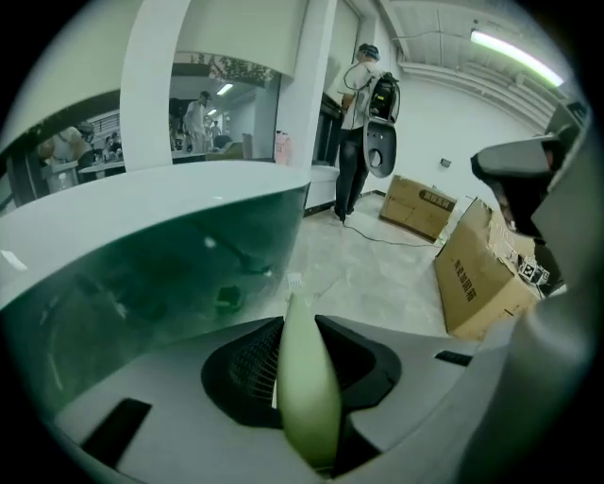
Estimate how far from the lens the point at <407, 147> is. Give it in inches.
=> 78.1
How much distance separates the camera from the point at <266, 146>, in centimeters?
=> 110.6
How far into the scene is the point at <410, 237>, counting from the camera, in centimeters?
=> 134.2
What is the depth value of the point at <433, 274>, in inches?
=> 35.7
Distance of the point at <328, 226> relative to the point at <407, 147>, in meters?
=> 2.432
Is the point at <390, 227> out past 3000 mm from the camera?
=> no
